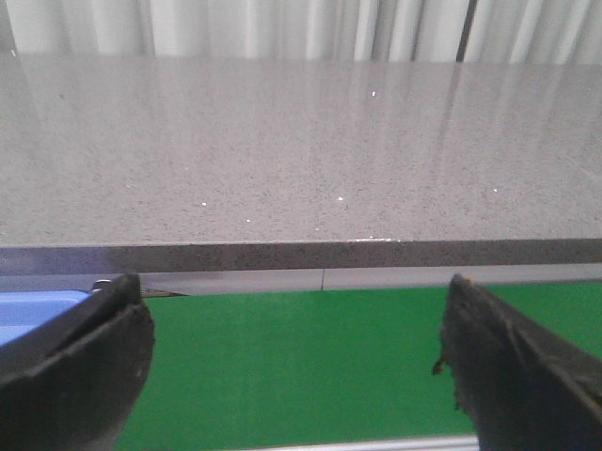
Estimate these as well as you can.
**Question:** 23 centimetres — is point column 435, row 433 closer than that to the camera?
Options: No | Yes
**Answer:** No

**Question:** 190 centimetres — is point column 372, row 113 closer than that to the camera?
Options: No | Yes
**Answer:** Yes

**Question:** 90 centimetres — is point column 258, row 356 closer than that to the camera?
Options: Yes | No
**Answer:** Yes

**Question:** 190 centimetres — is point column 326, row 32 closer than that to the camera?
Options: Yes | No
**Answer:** Yes

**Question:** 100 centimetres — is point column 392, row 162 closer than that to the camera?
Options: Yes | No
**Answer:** Yes

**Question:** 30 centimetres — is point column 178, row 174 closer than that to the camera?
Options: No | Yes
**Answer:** No

